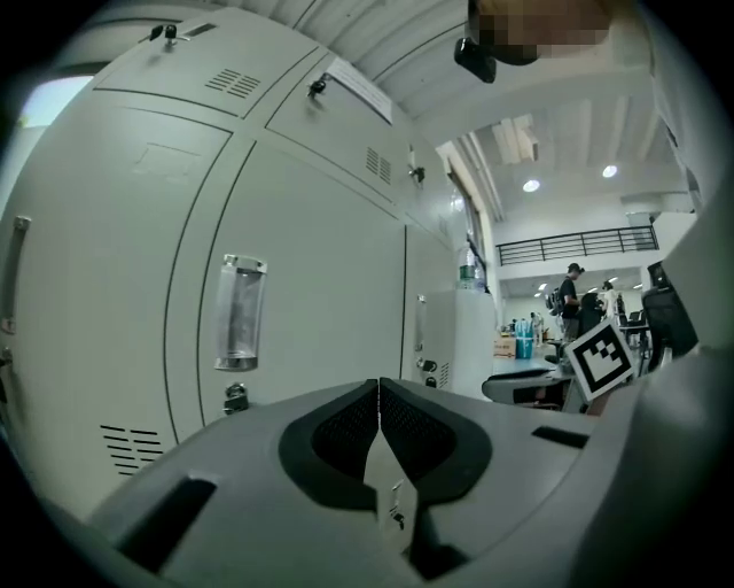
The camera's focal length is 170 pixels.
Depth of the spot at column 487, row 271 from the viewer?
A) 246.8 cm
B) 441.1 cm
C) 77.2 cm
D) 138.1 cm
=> B)
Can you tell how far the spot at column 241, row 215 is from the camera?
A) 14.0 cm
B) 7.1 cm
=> A)
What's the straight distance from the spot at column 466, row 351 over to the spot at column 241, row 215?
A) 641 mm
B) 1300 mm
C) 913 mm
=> A)
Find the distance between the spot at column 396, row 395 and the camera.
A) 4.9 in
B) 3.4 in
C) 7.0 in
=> B)
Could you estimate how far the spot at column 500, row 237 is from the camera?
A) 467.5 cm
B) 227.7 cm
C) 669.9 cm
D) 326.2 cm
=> A)
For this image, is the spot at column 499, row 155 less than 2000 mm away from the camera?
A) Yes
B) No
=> B)
